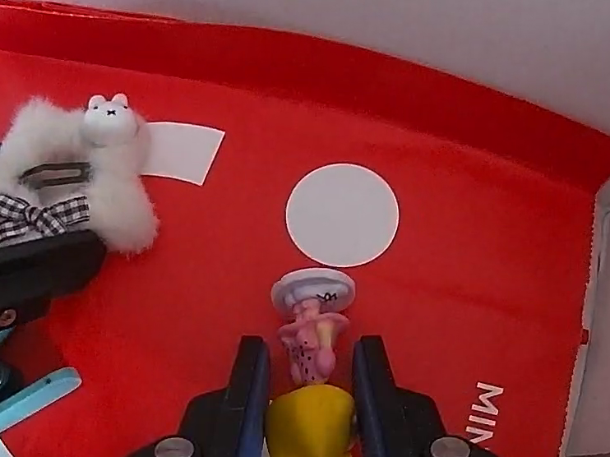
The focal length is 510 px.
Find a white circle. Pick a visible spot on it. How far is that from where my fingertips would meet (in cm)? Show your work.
Where the fingertips would meet: at (310, 362), depth: about 12.9 cm
White circle: at (340, 213), depth: about 14.5 cm
Forward = object depth - fingertip depth = 14.5 - 12.9 = 1.6 cm
Right of the fingertips: about 0.9 cm
Down from the fingertips: about -3.9 cm
Total distance = sqrt(forward^2 + right^2 + down^2) = sqrt(1.6^2 + 0.9^2 + (-3.9)^2) = 4.3 cm
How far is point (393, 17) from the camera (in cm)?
12.2
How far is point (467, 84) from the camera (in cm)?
13.0
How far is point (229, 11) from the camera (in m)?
0.137
